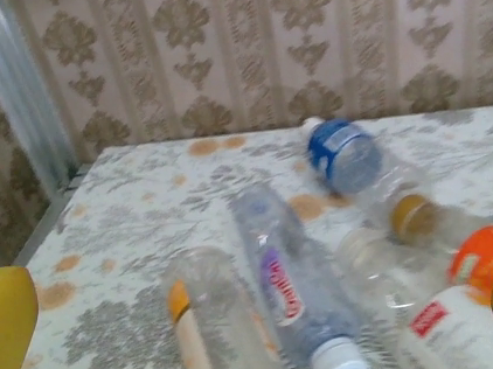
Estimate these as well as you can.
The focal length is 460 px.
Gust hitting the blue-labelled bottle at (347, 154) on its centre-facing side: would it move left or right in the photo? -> Right
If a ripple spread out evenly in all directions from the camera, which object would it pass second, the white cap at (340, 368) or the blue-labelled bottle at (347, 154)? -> The blue-labelled bottle
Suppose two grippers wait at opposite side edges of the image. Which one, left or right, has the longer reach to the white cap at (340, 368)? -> Left
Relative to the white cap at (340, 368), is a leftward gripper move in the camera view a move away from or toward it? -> Away from
